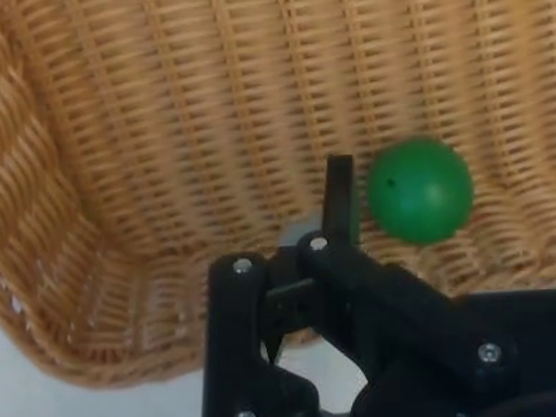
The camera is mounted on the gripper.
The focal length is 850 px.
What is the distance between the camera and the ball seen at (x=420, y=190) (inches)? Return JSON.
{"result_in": 13.5}

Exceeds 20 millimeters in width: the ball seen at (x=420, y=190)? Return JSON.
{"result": true}

